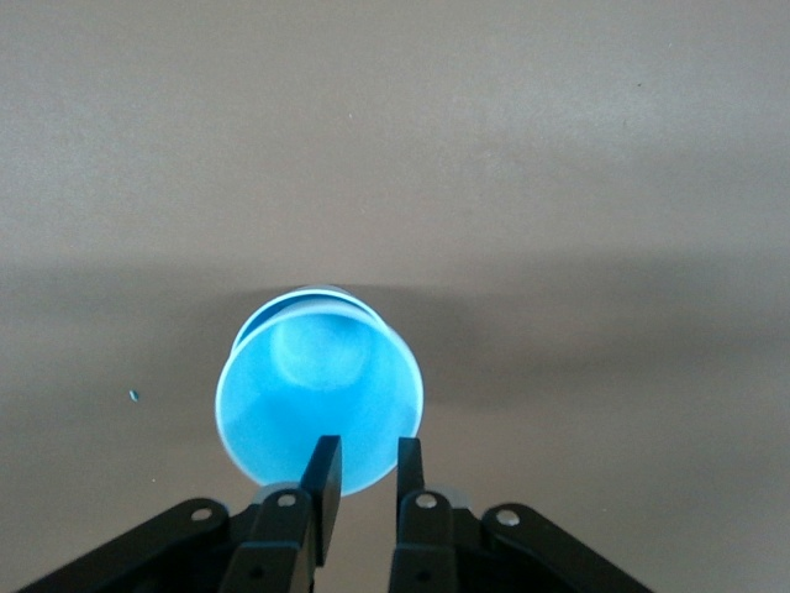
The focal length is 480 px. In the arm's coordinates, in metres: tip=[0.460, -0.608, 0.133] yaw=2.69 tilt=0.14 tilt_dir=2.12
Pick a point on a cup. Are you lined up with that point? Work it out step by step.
Cup: at (320, 388)
Where the gripper would land: (357, 385)
Gap right in the image: about -0.022 m
Gap up in the image: about -0.004 m
Image right, in the arm's axes = (cos(yaw), sin(yaw)) = (cos(2.69), sin(2.69)) = (-0.900, 0.436)
Image up, in the arm's axes = (-sin(yaw), cos(yaw)) = (-0.436, -0.900)
Move = gap right * image right + gap up * image up = -0.022 * (-0.900, 0.436) + (-0.004) * (-0.436, -0.900) = (0.022, -0.006) m
Goal = tip + move = (0.460, -0.608) + (0.022, -0.006) = (0.482, -0.614) m
Distance to move = sqrt(0.022^2 + (-0.006)^2) = 0.023 m
Lined up (within 0.02 m)? 0.023 >= 0.02, so no
